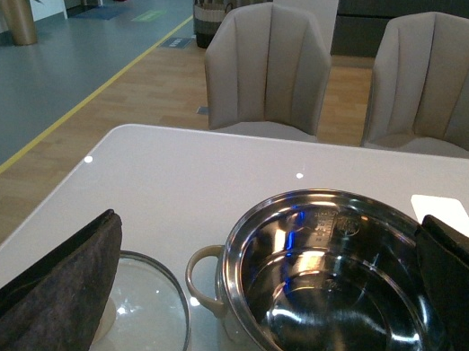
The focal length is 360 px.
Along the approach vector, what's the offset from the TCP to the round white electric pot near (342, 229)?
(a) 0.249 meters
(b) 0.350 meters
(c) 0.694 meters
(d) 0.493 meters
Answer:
a
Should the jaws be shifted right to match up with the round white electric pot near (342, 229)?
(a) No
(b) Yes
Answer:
b
